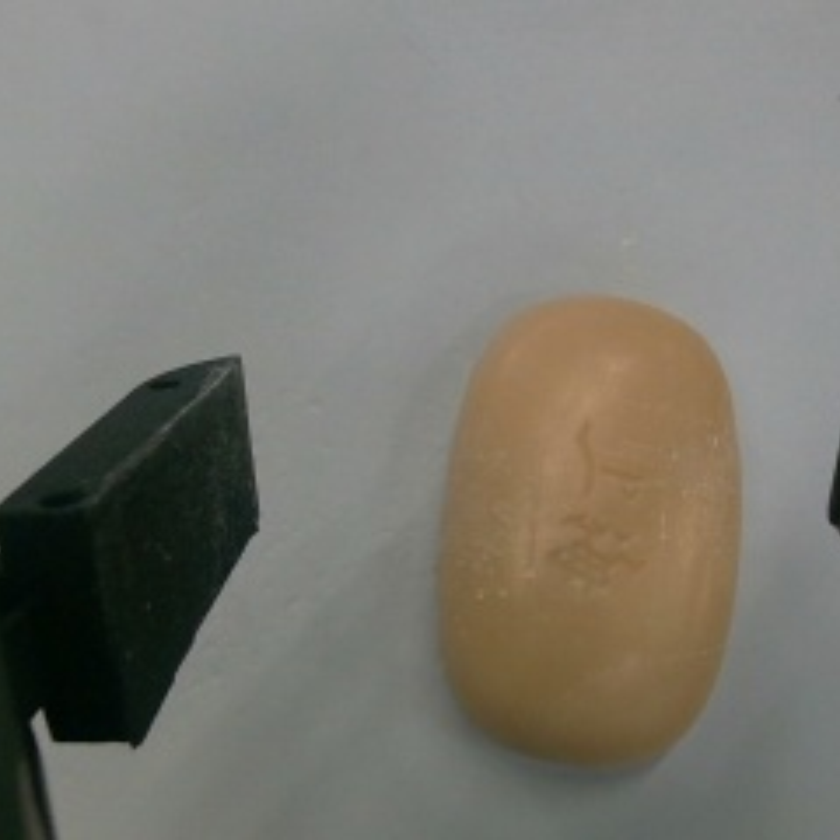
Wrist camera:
(1) Does the soap bar near <593, 484> have a width larger than 10 cm? Reply YES or NO.
Solution: NO
(2) Looking at this photo, what's the depth of the soap bar near <593, 484> (cm)?
Solution: 14.0 cm
(3) how long is the soap bar near <593, 484>
(in cm)
Solution: 8.9 cm
